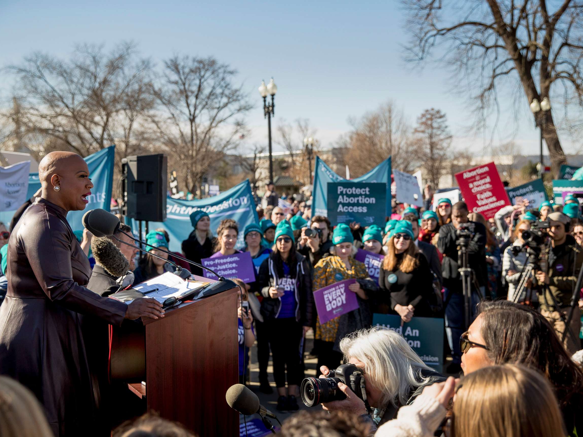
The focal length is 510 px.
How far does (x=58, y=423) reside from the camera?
230 centimetres

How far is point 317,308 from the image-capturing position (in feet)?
18.7

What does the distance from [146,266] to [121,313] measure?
3452mm

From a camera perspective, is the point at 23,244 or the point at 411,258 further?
the point at 411,258

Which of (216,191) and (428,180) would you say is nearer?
(216,191)

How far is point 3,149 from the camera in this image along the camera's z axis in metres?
32.3

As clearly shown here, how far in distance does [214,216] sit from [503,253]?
5.16 metres

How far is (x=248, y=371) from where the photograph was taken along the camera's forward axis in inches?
231

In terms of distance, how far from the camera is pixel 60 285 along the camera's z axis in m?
2.32

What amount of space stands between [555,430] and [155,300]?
1644 mm

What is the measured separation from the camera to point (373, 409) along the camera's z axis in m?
2.85

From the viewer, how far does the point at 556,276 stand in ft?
19.6

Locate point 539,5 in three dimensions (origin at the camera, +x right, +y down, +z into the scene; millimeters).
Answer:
(10092, -8671, 21056)

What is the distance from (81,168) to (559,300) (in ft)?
17.9

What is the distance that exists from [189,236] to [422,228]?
3.95 metres

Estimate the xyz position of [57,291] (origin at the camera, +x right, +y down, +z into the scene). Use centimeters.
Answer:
(-106, 33, 231)

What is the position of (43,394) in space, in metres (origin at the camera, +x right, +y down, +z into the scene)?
(-1.09, 0.78, 2.26)

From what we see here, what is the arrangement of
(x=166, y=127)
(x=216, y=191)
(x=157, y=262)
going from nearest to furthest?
(x=157, y=262)
(x=216, y=191)
(x=166, y=127)

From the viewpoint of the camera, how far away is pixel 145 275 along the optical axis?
556 cm

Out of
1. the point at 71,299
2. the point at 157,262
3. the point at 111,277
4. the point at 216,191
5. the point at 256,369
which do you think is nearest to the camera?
the point at 71,299

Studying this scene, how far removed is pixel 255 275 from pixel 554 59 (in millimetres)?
19660

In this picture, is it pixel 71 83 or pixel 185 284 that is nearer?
pixel 185 284

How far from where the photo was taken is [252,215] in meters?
9.65
